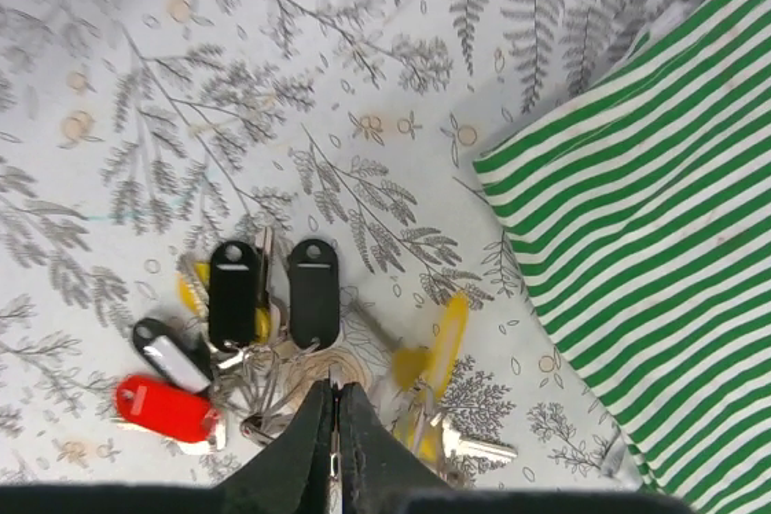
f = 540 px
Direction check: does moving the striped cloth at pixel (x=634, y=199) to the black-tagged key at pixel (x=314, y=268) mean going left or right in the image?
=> left
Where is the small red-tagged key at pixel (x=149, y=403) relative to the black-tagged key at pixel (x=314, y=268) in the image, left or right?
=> left
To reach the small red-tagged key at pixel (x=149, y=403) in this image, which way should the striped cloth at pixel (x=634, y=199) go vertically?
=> down
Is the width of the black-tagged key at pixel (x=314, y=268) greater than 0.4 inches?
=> yes
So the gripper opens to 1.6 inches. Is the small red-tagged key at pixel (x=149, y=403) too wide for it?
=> no
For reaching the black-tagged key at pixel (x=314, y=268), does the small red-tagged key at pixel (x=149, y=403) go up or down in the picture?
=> up
